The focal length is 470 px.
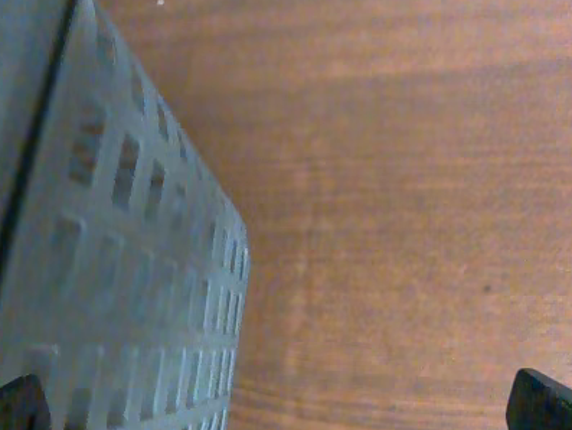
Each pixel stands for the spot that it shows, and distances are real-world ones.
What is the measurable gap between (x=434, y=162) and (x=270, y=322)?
17.3 cm

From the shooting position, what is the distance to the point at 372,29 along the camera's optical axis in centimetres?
40.4

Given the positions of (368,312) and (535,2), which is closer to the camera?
(368,312)

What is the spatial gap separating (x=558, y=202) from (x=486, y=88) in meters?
0.10

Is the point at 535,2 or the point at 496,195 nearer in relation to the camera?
the point at 496,195

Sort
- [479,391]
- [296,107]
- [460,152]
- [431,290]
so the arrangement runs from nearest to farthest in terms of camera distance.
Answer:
1. [479,391]
2. [431,290]
3. [460,152]
4. [296,107]

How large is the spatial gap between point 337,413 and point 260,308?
0.09m

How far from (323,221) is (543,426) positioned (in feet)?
0.94

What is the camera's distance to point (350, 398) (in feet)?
1.05

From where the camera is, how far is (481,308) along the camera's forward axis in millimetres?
319

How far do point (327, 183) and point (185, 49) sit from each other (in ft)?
0.65

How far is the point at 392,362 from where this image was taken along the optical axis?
322 millimetres

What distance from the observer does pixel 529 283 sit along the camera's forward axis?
316mm

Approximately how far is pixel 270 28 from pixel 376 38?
0.320ft

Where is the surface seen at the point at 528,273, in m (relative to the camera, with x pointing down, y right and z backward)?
(0.040, 0.165, -0.318)

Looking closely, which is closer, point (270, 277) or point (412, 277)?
point (412, 277)

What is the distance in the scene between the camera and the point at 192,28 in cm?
45.1

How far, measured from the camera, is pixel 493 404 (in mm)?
300

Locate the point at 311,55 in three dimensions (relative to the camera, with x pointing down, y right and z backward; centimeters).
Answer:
(-13.8, 2.2, -41.1)

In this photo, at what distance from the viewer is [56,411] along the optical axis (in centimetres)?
11.3

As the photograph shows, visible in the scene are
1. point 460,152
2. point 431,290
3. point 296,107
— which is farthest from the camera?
point 296,107

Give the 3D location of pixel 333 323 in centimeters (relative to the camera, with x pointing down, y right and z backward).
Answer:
(7.9, 3.5, -33.8)

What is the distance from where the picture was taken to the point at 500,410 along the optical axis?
29.8 centimetres
